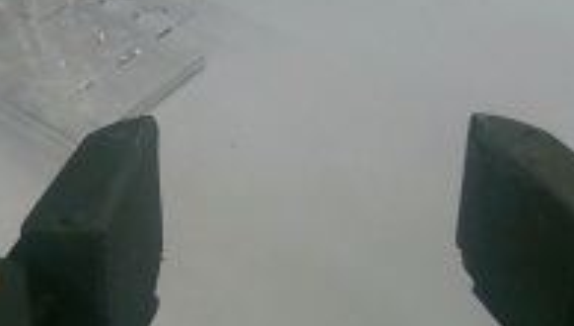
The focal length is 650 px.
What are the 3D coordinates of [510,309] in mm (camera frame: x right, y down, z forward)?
(31, 20, 90)

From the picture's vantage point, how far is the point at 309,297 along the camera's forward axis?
225 mm

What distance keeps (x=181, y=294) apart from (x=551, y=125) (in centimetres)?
17.2

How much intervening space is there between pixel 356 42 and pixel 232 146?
9.4 centimetres

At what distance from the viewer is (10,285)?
69 mm

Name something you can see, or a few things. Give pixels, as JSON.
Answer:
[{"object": "clear rack", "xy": [87, 10]}]

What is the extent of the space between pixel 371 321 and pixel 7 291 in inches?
6.49

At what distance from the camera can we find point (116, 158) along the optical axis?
90 millimetres

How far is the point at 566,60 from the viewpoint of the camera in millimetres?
312

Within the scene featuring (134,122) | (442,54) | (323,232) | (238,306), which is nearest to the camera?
(134,122)

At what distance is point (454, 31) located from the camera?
334mm

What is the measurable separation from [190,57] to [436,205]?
14.5 centimetres

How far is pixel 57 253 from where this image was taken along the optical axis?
0.073 metres

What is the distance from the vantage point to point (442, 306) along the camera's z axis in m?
0.220

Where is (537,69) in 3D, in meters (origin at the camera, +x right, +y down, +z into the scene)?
(0.118, -0.044, 0.309)

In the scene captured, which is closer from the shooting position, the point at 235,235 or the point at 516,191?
the point at 516,191

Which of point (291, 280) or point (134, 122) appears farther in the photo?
point (291, 280)

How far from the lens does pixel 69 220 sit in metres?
0.075
